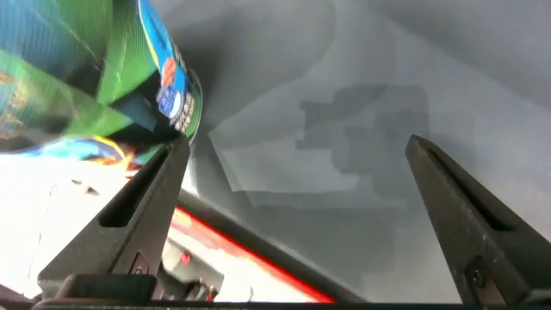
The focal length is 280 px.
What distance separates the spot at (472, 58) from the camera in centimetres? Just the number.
16.2
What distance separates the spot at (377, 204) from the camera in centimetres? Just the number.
14.6
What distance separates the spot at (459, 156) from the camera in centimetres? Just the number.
15.3
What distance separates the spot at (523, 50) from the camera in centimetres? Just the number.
16.5
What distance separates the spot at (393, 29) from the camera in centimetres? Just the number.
16.2
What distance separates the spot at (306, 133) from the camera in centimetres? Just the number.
14.9
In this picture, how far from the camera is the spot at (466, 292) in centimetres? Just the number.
8.7
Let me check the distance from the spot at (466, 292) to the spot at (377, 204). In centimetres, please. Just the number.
6.2
